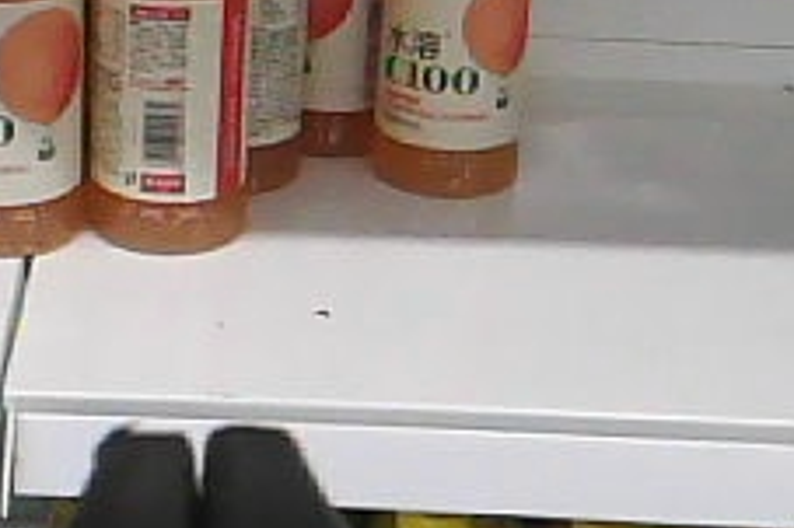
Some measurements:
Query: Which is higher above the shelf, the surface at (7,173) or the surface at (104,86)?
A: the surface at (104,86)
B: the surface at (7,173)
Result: A
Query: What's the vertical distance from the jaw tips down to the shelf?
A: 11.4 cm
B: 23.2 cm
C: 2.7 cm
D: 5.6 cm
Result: B
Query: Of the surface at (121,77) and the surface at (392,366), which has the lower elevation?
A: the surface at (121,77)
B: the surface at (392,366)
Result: B
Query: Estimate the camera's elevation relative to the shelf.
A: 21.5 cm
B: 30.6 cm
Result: B
